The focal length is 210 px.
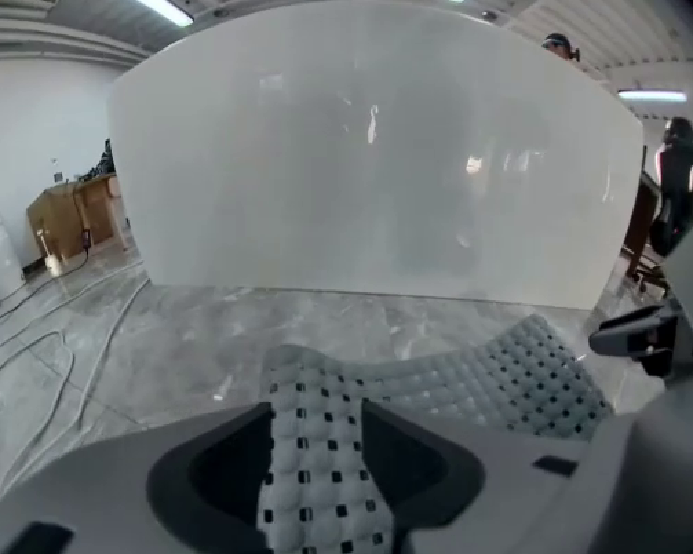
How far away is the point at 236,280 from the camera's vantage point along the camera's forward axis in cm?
43.8

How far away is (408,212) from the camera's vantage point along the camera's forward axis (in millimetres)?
377

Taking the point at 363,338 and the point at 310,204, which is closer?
the point at 363,338

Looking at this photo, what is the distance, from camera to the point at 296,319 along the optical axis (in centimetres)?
35.8

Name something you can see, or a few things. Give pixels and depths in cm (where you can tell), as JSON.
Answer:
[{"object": "black office chair", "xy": [675, 186]}, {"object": "broad white panel", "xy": [365, 159], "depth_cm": 34.1}]

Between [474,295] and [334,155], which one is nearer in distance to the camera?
[334,155]

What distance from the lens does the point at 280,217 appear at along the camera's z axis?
1.258ft

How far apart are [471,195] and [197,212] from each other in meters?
0.55

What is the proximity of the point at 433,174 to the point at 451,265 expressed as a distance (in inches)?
7.14

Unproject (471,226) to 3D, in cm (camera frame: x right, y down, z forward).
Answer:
(24.6, -10.2, 38.2)

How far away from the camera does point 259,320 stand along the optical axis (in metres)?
0.35

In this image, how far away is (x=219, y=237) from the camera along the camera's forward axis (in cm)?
39.9

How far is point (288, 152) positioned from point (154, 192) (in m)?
0.33

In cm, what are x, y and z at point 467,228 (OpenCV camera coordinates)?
(23.7, -9.9, 38.3)

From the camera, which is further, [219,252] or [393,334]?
[219,252]

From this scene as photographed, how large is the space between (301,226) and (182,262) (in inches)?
12.55

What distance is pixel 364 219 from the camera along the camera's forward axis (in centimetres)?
38.5

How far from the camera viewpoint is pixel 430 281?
0.43 metres
